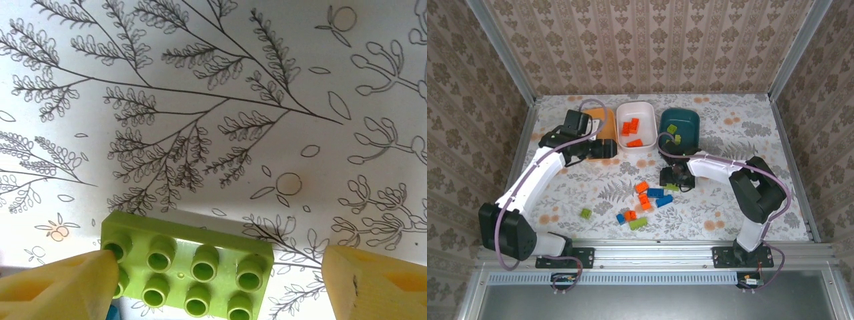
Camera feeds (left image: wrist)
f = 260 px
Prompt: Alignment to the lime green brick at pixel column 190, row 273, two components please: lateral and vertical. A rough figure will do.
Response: left: 11 millimeters / down: 10 millimeters

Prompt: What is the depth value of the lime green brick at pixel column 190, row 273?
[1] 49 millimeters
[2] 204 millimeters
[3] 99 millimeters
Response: 3

